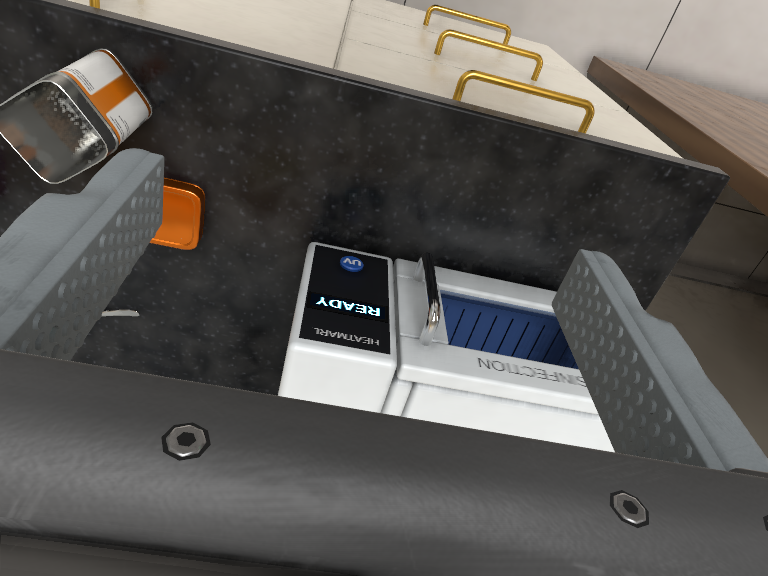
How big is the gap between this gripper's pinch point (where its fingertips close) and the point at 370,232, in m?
0.50

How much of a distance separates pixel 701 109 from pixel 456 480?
1.26 m

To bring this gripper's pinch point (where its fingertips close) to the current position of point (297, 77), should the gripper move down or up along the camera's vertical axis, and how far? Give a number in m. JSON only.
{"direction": "up", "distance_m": 0.194}

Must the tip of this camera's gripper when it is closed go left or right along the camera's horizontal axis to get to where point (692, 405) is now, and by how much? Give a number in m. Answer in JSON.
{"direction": "right", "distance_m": 0.061}

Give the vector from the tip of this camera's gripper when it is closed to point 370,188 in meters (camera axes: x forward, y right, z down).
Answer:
(0.469, -0.012, -0.096)

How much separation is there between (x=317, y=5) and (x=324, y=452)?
1.03 m

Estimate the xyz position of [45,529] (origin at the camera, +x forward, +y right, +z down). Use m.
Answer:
(0.048, -0.029, 0.021)

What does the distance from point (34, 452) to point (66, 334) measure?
0.05 metres

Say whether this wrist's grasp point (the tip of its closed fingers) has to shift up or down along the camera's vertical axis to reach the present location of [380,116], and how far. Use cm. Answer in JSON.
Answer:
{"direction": "up", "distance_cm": 16.2}

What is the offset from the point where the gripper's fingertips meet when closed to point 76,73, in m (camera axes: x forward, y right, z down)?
(0.321, -0.257, -0.167)

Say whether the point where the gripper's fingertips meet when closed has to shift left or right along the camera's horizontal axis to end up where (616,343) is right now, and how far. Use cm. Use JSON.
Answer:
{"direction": "right", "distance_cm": 5.6}

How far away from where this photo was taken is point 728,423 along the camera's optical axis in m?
0.10

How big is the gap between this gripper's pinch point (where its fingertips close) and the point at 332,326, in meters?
0.38

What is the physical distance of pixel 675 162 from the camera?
61.0 centimetres

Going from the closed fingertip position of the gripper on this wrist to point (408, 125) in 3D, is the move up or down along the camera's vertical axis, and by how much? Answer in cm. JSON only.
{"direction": "up", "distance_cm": 15.4}

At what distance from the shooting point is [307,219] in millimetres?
642

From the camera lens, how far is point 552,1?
1309 millimetres

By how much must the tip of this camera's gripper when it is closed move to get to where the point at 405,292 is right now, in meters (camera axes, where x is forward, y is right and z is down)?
(0.448, 0.026, 0.019)

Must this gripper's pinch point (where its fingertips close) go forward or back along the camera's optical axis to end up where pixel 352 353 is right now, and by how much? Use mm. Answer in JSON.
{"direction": "forward", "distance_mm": 348}

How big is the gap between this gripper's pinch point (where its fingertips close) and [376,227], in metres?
0.50
